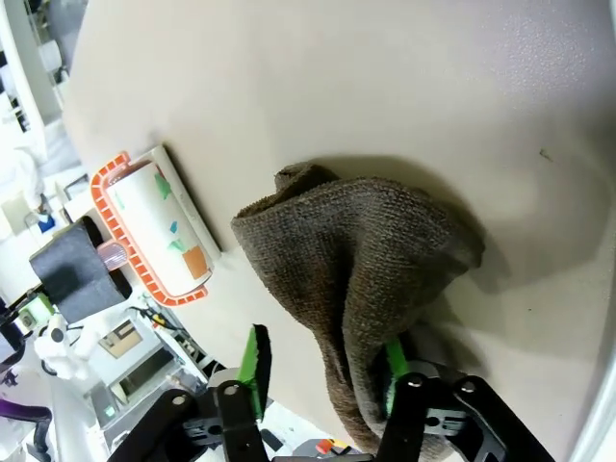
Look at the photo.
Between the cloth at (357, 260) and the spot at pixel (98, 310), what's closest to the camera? the cloth at (357, 260)
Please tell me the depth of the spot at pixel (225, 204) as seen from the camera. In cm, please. 24.5 cm
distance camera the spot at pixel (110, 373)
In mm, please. 5119 mm
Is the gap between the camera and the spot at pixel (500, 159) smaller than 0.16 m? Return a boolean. true
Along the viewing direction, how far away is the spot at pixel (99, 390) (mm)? 5041 mm
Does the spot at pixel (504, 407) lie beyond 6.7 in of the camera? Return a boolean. false
